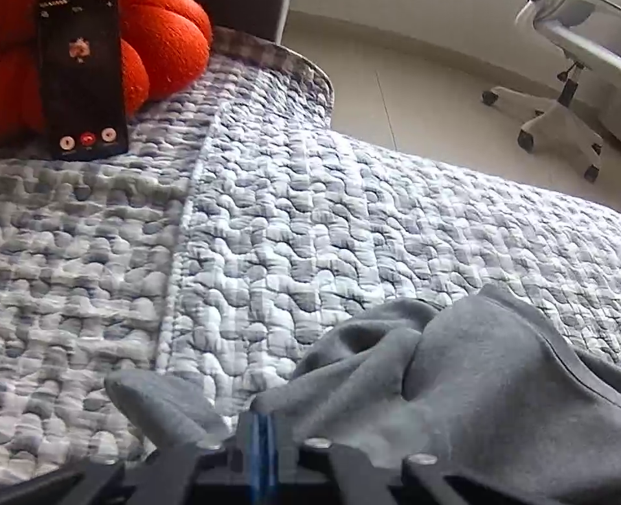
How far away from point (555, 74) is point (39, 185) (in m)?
2.41

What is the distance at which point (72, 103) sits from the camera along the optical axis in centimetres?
37.4

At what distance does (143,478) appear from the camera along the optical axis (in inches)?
3.16

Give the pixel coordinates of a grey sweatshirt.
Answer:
[513, 391]

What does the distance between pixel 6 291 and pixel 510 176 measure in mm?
1443

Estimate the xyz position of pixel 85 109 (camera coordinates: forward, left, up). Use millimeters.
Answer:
(382, 194, 131)

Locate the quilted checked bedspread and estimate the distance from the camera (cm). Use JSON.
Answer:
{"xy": [21, 268], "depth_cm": 29.8}

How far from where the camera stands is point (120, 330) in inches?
11.08

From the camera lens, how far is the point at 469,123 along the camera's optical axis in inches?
65.04

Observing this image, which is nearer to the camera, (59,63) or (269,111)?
(59,63)

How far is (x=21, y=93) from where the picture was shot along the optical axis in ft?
1.21

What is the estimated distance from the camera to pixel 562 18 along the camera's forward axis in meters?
1.54

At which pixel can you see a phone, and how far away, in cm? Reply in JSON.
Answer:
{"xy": [82, 74], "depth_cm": 36.6}

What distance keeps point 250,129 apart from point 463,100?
62.16 inches

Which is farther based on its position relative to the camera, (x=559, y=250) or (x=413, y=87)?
(x=413, y=87)

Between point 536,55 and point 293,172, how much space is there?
85.16 inches

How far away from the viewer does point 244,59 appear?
0.65 meters

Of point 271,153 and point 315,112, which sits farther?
point 315,112

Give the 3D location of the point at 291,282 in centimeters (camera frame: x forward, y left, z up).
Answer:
(32.0, 1.3, -2.0)

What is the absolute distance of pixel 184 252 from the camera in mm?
325
